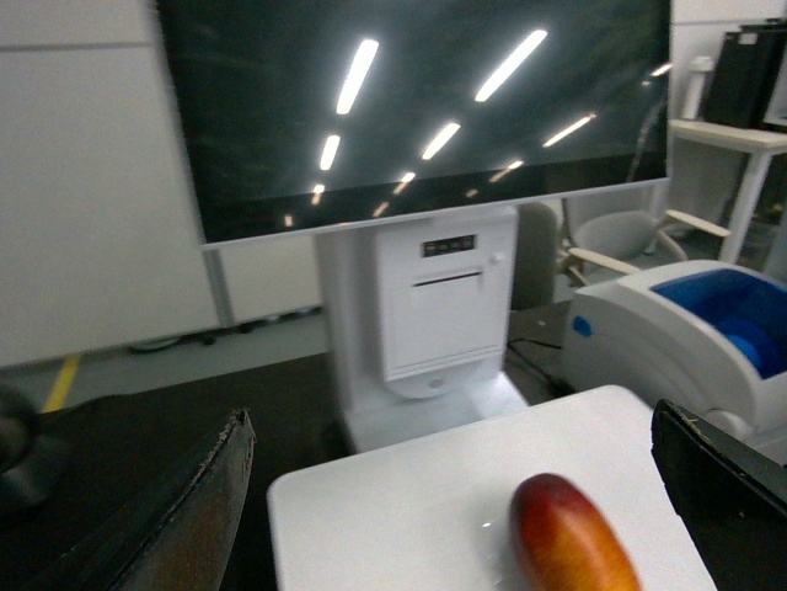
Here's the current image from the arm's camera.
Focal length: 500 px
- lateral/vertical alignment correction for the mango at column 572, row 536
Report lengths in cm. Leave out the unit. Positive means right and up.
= 9.5, -20.5
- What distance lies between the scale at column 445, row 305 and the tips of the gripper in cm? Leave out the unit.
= 34.9
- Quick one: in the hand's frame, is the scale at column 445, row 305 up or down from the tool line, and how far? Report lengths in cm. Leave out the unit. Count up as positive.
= -15.7
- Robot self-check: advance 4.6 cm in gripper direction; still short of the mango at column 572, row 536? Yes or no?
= yes
